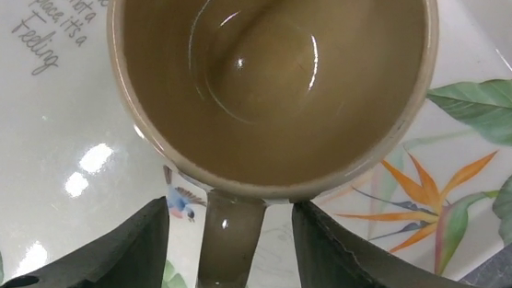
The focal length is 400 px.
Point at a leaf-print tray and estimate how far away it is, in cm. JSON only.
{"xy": [1, 162], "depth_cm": 20.2}
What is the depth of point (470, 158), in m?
0.190
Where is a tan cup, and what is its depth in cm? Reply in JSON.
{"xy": [272, 31], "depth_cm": 17.0}
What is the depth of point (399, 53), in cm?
11.5
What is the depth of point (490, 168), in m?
0.190
